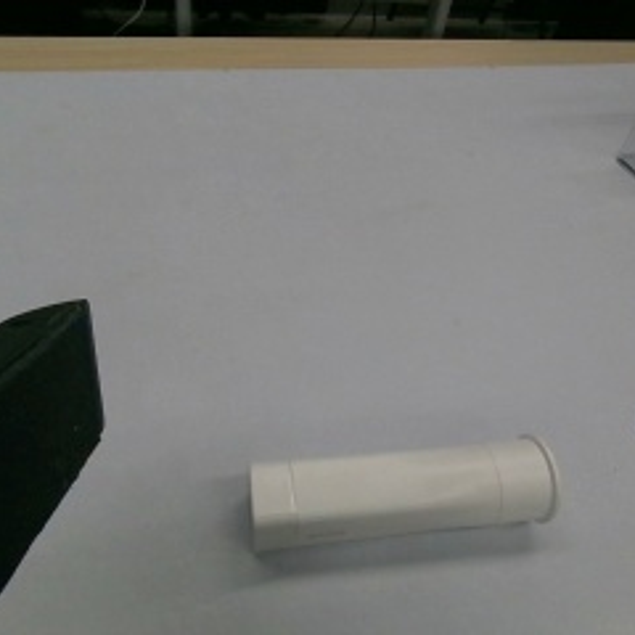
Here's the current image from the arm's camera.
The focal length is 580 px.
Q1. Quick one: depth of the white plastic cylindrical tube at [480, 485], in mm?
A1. Approximately 166mm.

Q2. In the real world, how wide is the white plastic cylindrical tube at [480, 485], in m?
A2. I'd estimate 0.023m.

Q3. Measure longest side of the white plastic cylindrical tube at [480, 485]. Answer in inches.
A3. It's about 3.5in long.

